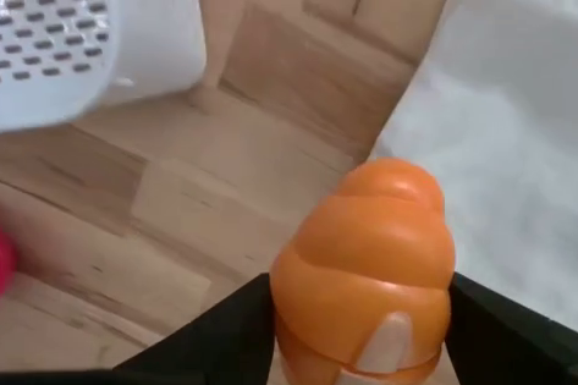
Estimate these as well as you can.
tool-frame planar gripper move to the orange toy at (362, 269) (millimetres; use signs: + is left and up): (+3, +18)
delta to the white cloth at (550, 117) (gripper frame) (millimetres; count left and up and forward as positive): (-80, +39, +68)
